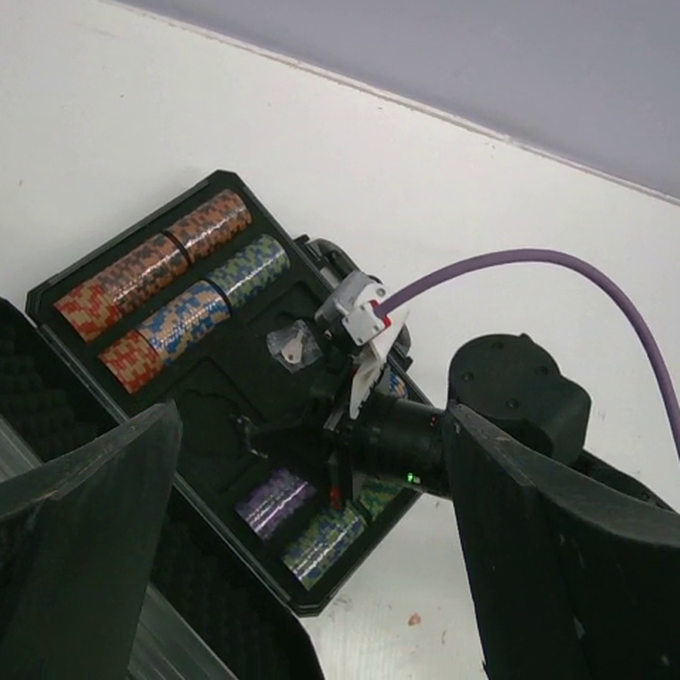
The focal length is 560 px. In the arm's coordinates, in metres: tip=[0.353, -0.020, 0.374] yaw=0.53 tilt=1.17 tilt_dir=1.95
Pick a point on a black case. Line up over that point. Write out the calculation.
Black case: at (48, 383)
Going straight down, the gripper lands at: (180, 474)
Gap right in the image ~ -0.103 m
Gap up in the image ~ 0.059 m
Image right, in the arm's axes = (cos(yaw), sin(yaw)) = (cos(0.53), sin(0.53)) = (0.863, 0.506)
Image up, in the arm's axes = (-sin(yaw), cos(yaw)) = (-0.506, 0.863)
Move = gap right * image right + gap up * image up = -0.103 * (0.863, 0.506) + 0.059 * (-0.506, 0.863) = (-0.119, -0.001) m
New position = tip + move = (0.353, -0.020) + (-0.119, -0.001) = (0.234, -0.021) m
Length of the move = sqrt((-0.119)**2 + (-0.001)**2) = 0.119 m
Lined up before the move (within 0.02 m)? 0.119 >= 0.02, so no
